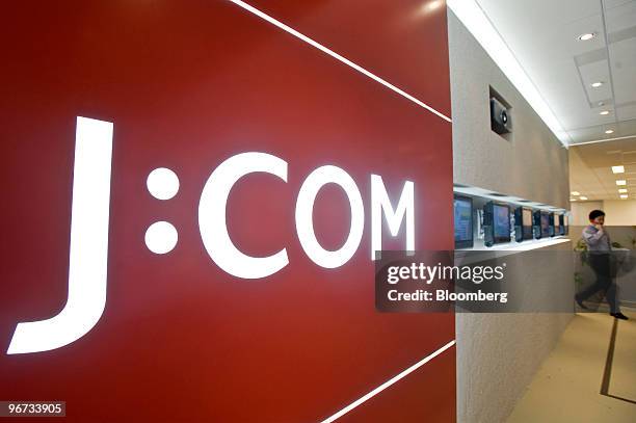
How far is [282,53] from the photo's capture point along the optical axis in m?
0.89

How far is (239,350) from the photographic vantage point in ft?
2.48

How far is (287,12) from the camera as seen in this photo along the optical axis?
908 mm

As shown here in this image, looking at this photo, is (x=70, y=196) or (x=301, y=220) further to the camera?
(x=301, y=220)

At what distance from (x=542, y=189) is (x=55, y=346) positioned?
186 inches

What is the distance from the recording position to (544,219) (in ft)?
14.0

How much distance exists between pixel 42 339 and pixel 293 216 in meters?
0.58

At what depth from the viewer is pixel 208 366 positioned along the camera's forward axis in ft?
2.28

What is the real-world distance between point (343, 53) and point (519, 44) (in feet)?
8.12

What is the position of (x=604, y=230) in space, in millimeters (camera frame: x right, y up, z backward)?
(4919, -321, -5344)

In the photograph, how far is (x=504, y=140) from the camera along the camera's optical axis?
2.66 meters

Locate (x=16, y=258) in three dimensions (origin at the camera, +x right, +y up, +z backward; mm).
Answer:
(-460, -71, -474)

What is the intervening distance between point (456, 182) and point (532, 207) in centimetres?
297

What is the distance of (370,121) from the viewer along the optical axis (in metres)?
1.22

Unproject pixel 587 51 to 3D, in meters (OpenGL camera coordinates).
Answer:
(2.49, 1.48, -2.88)

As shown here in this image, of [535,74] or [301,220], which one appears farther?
[535,74]

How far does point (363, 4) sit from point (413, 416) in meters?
1.71

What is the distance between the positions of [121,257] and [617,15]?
11.7 ft

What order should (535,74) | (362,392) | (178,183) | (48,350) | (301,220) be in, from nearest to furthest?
(48,350) → (178,183) → (301,220) → (362,392) → (535,74)

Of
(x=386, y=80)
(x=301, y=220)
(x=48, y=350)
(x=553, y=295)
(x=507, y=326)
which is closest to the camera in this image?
(x=48, y=350)

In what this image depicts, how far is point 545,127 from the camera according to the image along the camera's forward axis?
4.21m

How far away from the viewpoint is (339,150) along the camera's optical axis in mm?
1071

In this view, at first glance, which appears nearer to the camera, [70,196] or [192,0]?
[70,196]
